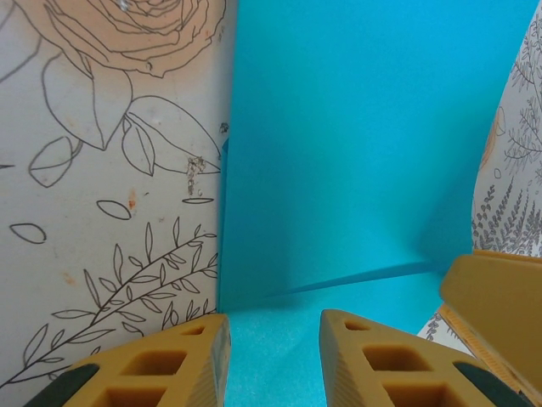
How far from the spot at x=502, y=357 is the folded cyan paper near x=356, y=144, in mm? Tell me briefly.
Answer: Somewhere around 68 mm.
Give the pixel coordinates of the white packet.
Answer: I don't see a white packet.
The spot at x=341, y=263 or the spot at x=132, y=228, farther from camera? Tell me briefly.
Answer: The spot at x=341, y=263 is the farther one.
